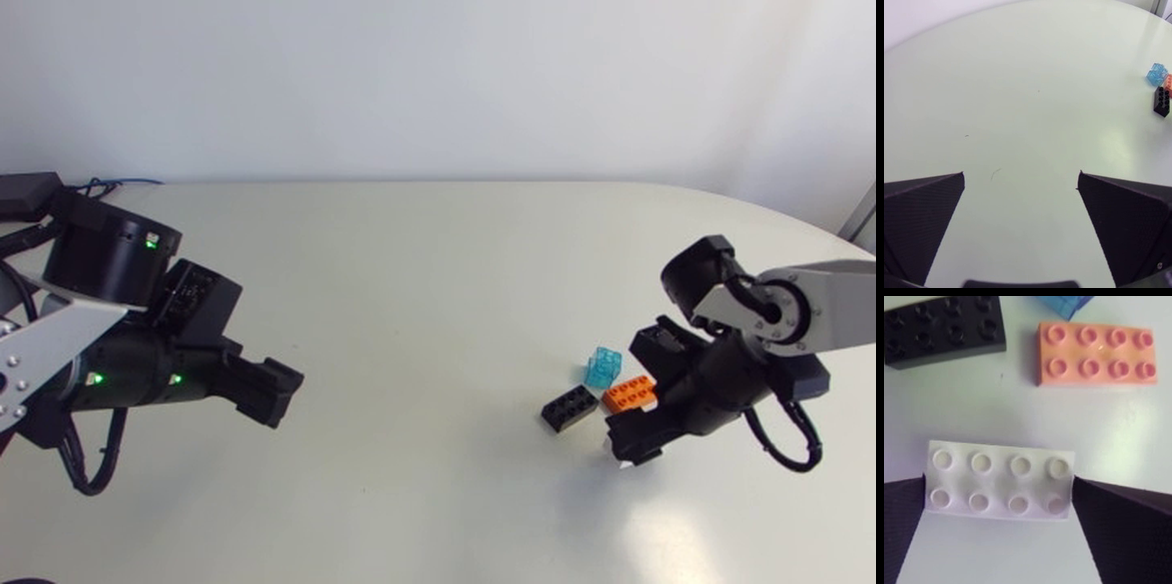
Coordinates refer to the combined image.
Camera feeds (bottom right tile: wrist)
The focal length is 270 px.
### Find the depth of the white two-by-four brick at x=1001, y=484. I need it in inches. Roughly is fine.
4

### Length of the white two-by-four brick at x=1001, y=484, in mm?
63

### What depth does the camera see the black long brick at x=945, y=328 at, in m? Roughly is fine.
0.12

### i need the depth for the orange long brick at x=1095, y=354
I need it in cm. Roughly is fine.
12

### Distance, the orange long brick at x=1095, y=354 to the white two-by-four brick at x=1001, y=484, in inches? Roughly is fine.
3

